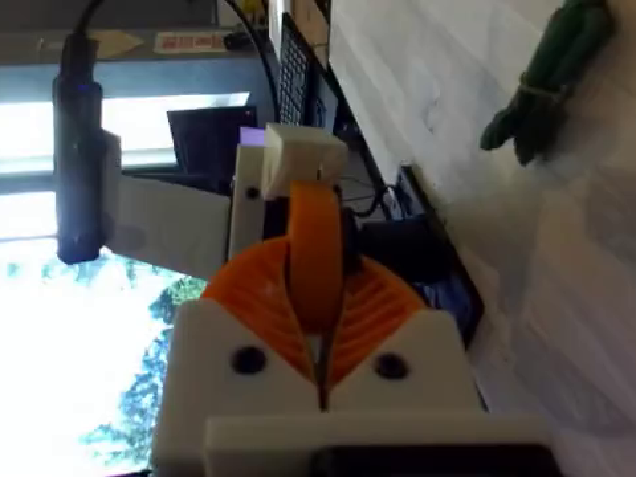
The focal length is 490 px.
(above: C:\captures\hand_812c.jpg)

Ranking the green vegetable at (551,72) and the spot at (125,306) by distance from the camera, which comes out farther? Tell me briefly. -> Probably the spot at (125,306).
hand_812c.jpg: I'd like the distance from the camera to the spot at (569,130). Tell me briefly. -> 27.0 centimetres.
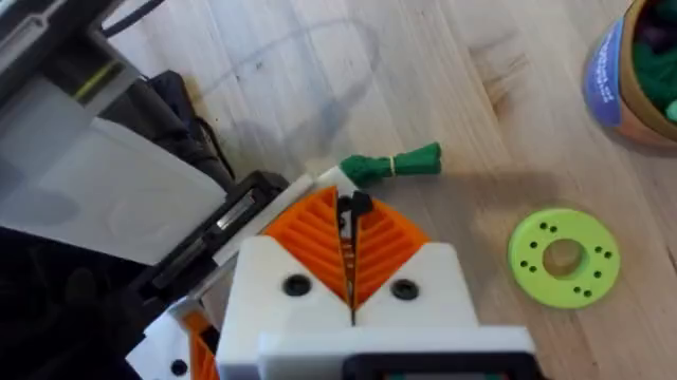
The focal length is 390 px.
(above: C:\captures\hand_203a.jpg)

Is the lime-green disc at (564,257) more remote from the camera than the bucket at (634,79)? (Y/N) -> Y.
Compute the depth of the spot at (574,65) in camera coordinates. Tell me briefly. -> Estimated at 35.2 centimetres.
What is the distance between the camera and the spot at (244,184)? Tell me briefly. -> Looks like 21.1 centimetres.
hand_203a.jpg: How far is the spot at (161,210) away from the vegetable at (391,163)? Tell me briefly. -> I get 22.0 centimetres.
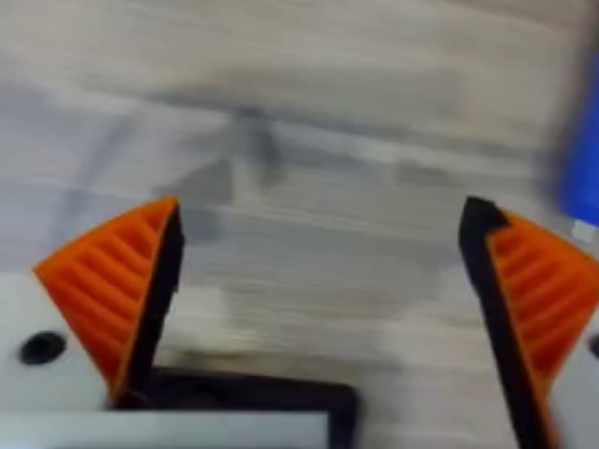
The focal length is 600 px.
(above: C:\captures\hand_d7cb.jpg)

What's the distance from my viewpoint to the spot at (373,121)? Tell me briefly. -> About 35.2 centimetres.
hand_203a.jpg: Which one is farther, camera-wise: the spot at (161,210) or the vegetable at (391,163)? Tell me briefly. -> I'd go with the vegetable at (391,163).
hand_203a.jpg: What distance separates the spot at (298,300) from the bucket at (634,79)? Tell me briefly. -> I get 26.4 centimetres.
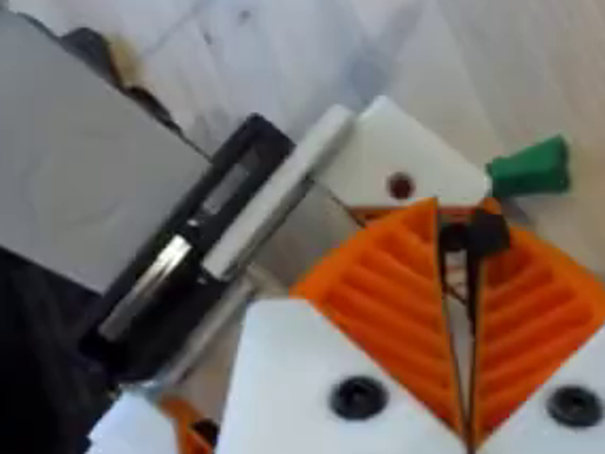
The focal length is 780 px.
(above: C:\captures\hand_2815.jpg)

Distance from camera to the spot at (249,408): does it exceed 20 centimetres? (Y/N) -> N.
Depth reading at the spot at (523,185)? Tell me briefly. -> Around 40.3 centimetres.
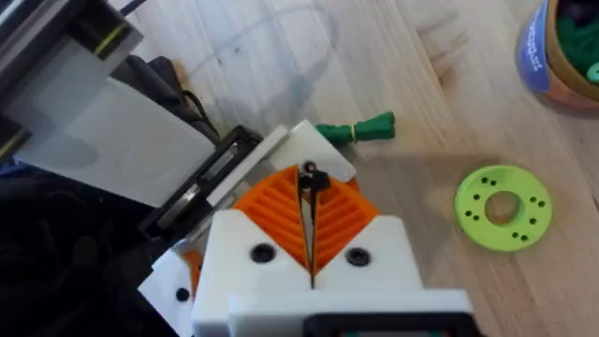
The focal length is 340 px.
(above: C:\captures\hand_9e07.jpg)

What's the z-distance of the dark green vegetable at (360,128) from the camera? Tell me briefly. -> Looks like 37.2 centimetres.
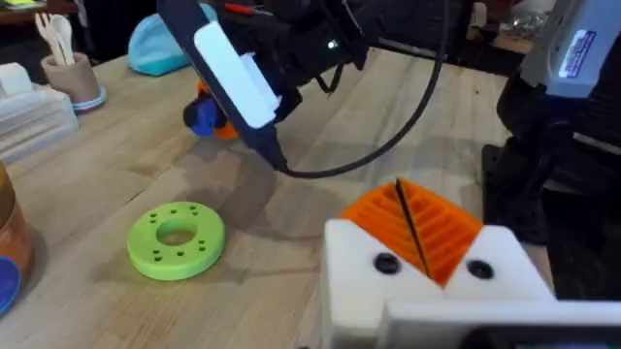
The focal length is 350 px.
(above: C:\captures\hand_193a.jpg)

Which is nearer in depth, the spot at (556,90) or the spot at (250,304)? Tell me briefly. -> The closer one is the spot at (250,304).
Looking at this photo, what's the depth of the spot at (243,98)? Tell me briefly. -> I'd estimate 27.0 centimetres.
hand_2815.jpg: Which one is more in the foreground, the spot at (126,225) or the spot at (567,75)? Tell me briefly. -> The spot at (126,225) is closer to the camera.
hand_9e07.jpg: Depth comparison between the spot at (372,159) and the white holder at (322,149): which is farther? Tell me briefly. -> I think the spot at (372,159).
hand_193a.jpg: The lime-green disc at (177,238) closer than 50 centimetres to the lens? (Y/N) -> Y.
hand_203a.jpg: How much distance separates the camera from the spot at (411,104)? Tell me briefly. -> That's 38.1 centimetres.
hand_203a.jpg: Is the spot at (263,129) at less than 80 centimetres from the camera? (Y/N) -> Y.
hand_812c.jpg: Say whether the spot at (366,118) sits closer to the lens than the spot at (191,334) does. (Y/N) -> N.
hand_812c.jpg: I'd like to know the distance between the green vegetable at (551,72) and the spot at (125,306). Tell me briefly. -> roughly 300.7 centimetres
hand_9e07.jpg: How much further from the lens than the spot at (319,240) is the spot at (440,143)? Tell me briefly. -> Around 22.2 centimetres deeper.
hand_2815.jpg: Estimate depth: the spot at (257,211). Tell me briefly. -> The depth is 23.6 centimetres.
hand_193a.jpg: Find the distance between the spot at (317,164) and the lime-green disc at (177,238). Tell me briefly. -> Somewhere around 21.2 centimetres.
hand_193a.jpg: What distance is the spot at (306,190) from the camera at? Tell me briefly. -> It's about 43.8 centimetres away.
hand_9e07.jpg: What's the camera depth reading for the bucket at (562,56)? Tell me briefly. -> Somewhere near 26.4 centimetres.
